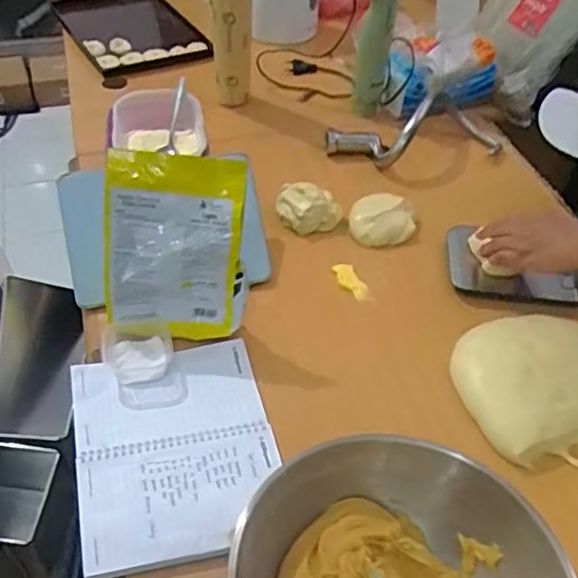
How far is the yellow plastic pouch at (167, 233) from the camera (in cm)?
72.9
